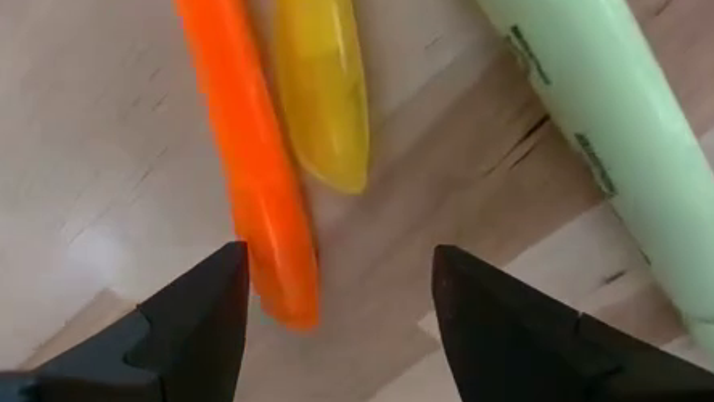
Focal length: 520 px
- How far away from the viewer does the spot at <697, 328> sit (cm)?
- approx. 11.7 cm
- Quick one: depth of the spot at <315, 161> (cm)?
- approx. 9.9 cm
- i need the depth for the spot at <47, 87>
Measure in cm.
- approx. 9.6 cm
